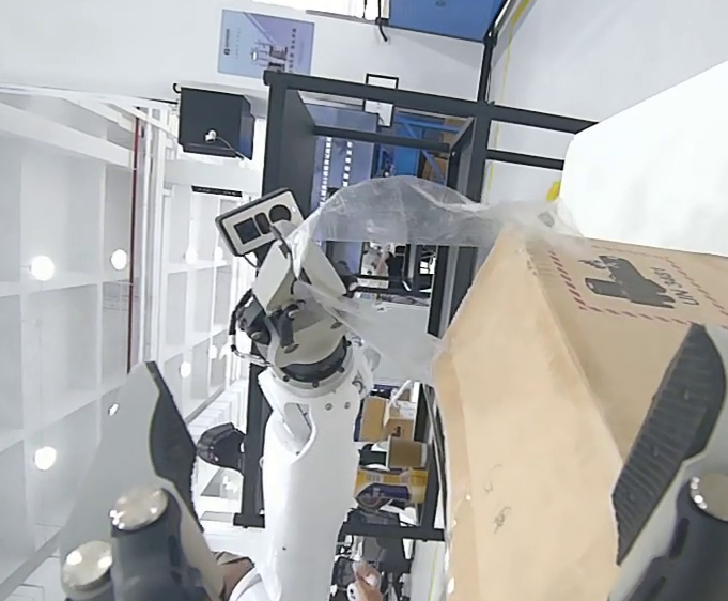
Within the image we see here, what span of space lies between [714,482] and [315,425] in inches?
16.97

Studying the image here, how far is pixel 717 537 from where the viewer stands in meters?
0.06

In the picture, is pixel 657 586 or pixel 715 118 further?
pixel 715 118

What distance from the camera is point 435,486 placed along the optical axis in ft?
2.89

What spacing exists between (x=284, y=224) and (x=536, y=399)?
0.29m

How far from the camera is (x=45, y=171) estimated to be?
15.500 ft

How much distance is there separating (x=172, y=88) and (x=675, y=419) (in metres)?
3.61

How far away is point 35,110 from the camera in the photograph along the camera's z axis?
14.487 ft

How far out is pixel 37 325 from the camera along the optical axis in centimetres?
479.6

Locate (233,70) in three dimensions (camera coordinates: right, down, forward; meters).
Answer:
(-0.759, -1.349, 3.212)

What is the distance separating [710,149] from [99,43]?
3643mm

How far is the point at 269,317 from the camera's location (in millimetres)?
347

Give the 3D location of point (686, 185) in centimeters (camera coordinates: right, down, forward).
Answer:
(26.3, -9.2, 38.6)

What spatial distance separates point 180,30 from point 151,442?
3.62 meters

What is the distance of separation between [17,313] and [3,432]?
3.090 feet

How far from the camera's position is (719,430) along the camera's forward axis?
6.9 cm

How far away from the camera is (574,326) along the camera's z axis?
18.8cm

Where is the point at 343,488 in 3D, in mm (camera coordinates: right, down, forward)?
(-17, 179, 499)

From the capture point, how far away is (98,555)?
0.08 m
